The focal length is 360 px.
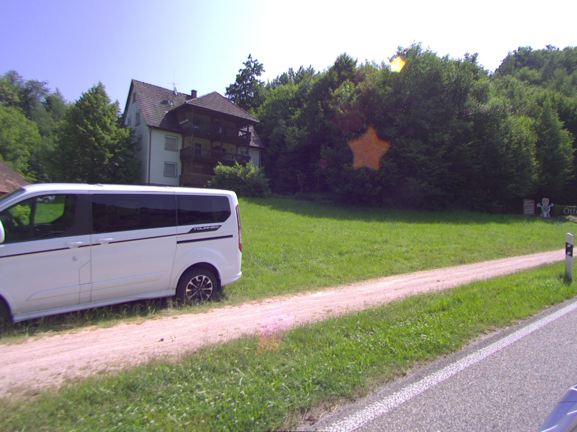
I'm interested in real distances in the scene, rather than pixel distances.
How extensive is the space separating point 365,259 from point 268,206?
60.7ft

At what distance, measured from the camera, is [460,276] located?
8525mm

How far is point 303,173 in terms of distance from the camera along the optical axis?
41717 millimetres

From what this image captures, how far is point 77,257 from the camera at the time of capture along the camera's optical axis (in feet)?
16.7

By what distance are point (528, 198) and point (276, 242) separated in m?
30.9

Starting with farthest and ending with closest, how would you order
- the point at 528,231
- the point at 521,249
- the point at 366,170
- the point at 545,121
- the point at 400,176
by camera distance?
1. the point at 545,121
2. the point at 400,176
3. the point at 366,170
4. the point at 528,231
5. the point at 521,249

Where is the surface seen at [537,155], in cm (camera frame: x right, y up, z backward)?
(2456, 572, -3481)

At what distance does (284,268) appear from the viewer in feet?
29.2

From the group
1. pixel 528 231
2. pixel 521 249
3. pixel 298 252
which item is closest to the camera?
pixel 298 252

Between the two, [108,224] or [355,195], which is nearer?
[108,224]

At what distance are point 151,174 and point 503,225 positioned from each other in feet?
107

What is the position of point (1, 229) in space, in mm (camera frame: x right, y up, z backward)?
(-3585, -163, -4544)

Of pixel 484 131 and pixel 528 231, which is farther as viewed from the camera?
pixel 484 131

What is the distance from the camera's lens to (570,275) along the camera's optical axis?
7659 millimetres

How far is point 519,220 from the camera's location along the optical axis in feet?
93.8

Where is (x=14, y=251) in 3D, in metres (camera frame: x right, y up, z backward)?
(-3.52, -0.44, -4.68)

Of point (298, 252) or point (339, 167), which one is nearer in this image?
point (298, 252)

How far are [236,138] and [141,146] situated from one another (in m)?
10.3

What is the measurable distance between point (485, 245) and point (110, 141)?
1301 inches

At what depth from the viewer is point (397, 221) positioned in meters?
24.5

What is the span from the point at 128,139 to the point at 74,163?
17.9ft

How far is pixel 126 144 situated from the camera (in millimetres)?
36109

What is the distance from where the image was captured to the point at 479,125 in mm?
33068
